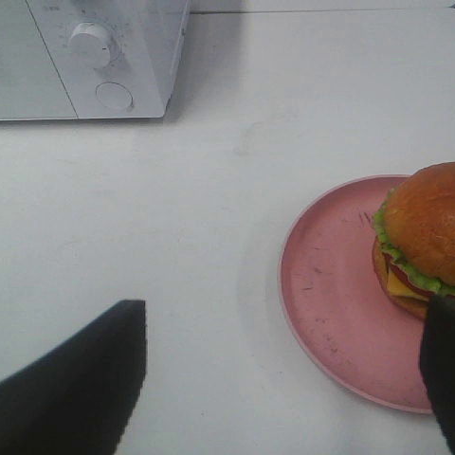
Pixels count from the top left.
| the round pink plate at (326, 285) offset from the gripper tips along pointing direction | 0.240 m. |
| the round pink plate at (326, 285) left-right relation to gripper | Right. |
